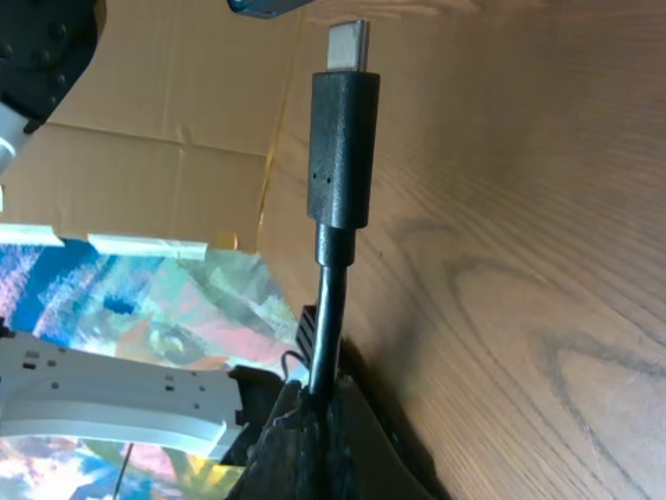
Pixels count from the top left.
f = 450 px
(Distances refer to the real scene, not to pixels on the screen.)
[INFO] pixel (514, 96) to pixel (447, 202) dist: 10.3cm
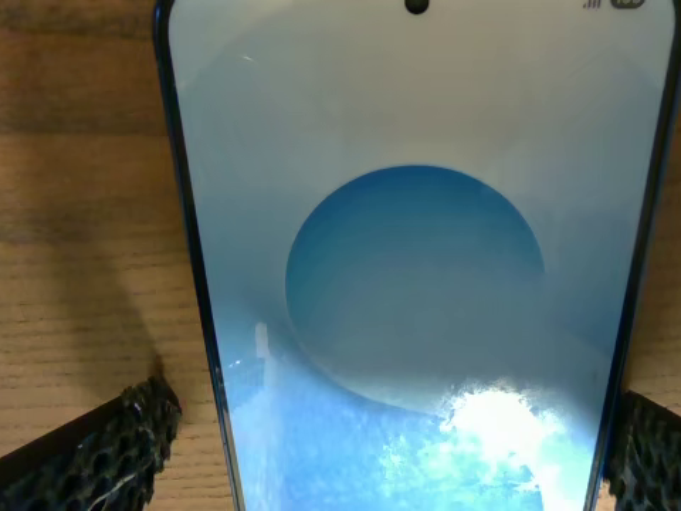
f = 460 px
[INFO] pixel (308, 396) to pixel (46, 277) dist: 5.4cm
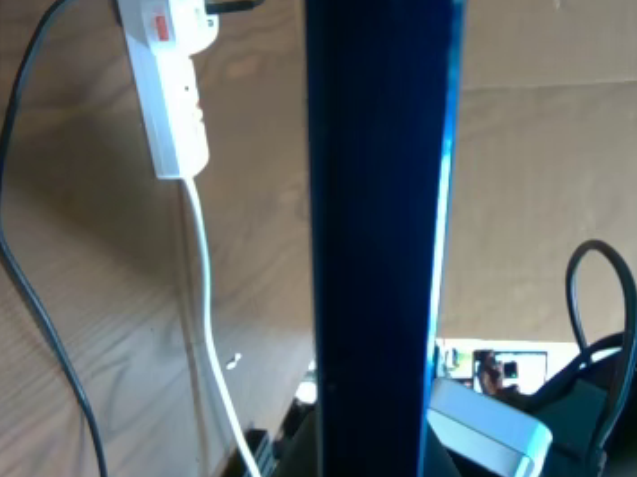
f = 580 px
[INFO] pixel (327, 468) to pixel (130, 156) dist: 43.6cm
